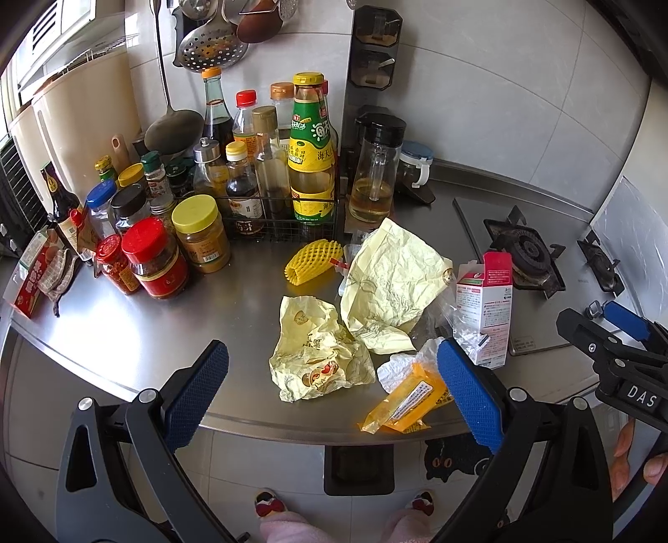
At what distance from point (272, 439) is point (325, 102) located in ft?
1.346

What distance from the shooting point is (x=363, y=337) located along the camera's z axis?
0.912 ft

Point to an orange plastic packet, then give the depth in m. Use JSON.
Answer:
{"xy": [411, 401], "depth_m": 0.230}

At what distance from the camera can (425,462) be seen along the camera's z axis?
0.819 metres

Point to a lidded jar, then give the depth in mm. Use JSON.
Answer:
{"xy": [413, 167], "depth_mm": 498}

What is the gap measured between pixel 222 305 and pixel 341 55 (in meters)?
0.442

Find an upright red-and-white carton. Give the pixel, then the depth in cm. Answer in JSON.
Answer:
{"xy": [487, 309], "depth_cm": 26.1}

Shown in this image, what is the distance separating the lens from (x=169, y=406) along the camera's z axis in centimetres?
6.2

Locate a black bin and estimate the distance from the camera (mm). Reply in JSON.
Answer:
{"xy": [359, 468], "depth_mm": 595}

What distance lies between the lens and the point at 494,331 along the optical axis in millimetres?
263

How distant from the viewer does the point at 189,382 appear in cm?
7.5

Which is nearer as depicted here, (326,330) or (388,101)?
(326,330)

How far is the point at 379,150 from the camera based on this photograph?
1.168 feet

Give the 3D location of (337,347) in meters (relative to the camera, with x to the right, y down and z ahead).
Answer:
(0.003, 0.084, 0.265)

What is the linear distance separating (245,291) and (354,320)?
18.1 centimetres

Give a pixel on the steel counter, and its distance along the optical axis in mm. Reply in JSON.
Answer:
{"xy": [125, 330], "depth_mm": 300}

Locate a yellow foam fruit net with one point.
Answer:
(313, 263)

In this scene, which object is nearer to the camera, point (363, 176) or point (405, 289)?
point (405, 289)

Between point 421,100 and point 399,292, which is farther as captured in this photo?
point 421,100

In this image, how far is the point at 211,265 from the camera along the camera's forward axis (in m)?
0.370

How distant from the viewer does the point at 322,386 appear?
253mm

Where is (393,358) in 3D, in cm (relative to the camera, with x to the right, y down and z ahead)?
(6.6, 9.9, 26.8)

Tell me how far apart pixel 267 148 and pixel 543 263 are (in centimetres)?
56.5
